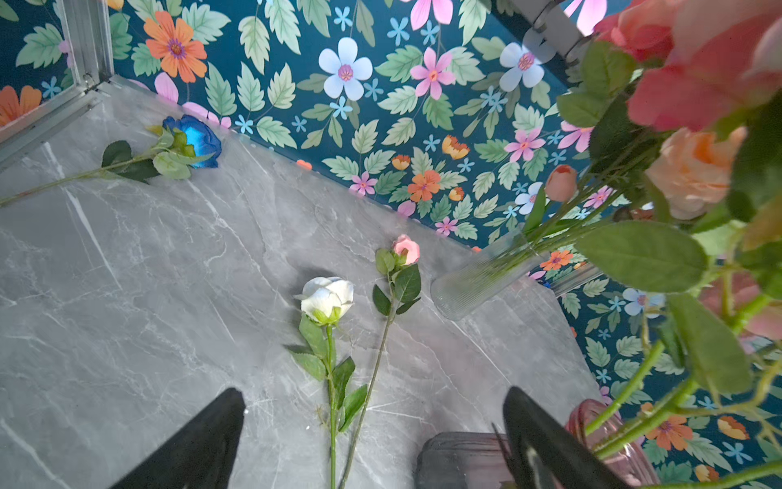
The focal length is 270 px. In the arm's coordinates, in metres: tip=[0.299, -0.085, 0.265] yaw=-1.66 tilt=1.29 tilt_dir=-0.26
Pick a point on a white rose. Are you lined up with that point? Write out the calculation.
White rose: pixel (327, 294)
Spot straight below the gripper: (235, 481)
Offset right in the picture ≈ 0.041 m
Offset up in the picture ≈ 0.175 m
Picture right, in the arm's axes = (cos(yaw), sin(yaw)) = (cos(-1.66), sin(-1.66)) = (-0.089, -0.996)
Picture up, in the arm's axes = (-sin(yaw), cos(yaw)) = (0.996, -0.089)
Move = offset right · picture right + offset up · picture up = 0.041 · (-0.089, -0.996) + 0.175 · (0.996, -0.089) = (0.171, -0.056) m
Goal = tip + move = (0.299, -0.085) + (0.171, -0.056) = (0.470, -0.141) m
Length of the move = √(0.171² + (-0.056)²) = 0.180 m
Lined up (within 0.02 m)? 0.180 ≥ 0.02, so no
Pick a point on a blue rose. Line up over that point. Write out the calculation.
Blue rose: pixel (202, 138)
Spot straight below the gripper: (235, 481)
Offset right in the picture ≈ -0.177 m
Offset up in the picture ≈ 0.342 m
Picture right, in the arm's axes = (cos(yaw), sin(yaw)) = (cos(-1.66), sin(-1.66)) = (-0.089, -0.996)
Picture up, in the arm's axes = (-sin(yaw), cos(yaw)) = (0.996, -0.089)
Move = offset right · picture right + offset up · picture up = -0.177 · (-0.089, -0.996) + 0.342 · (0.996, -0.089) = (0.356, 0.146) m
Goal = tip + move = (0.299, -0.085) + (0.356, 0.146) = (0.655, 0.061) m
Length of the move = √(0.356² + 0.146²) = 0.385 m
Lined up already (within 0.02 m)? 0.385 ≥ 0.02, so no
